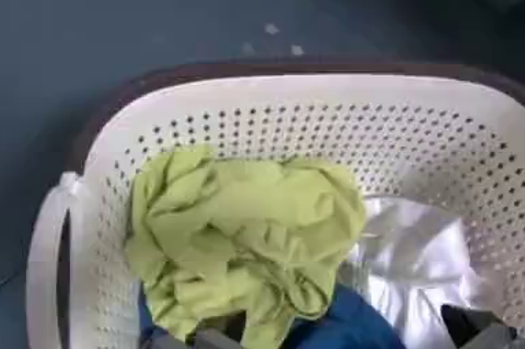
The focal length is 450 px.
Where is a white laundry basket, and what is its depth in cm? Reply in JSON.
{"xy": [302, 86], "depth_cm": 35.3}
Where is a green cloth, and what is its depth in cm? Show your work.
Location: (246, 237)
Edge pixels: (128, 235), (340, 263)
Size in pixels = √((340 − 128)² + (263 − 235)²) = 214 px
True size ≈ 19.3 cm
Distance = focal length × true size / size in pixels = 450 × 19.3 / 214 = 40.6 cm
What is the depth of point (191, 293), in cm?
38.4
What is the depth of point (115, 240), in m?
0.35
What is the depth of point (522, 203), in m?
0.41
